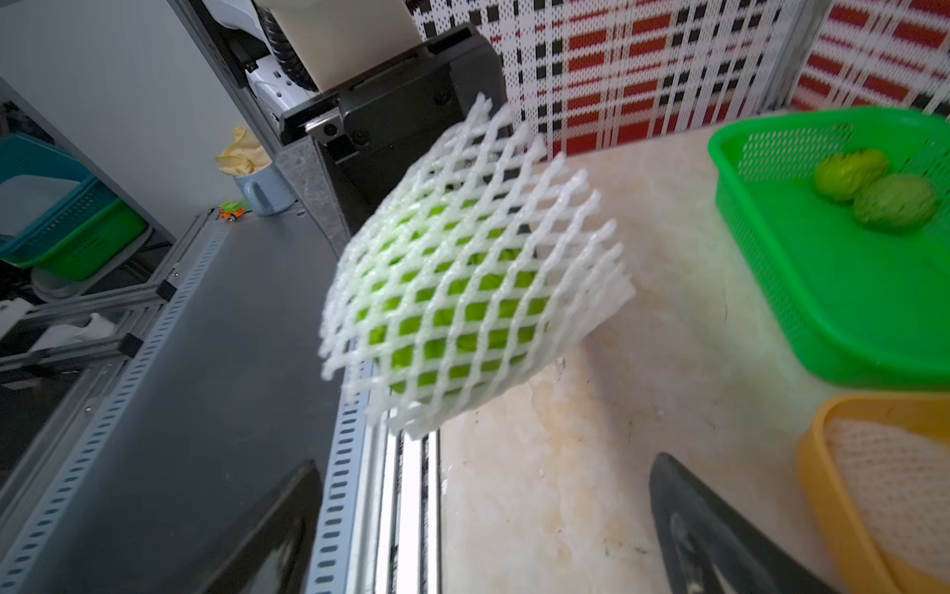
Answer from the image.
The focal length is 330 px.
Cam-frame gripper up/down to face the apple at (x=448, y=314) ... up
TCP lateral offset to the apple (cm) ... left 1
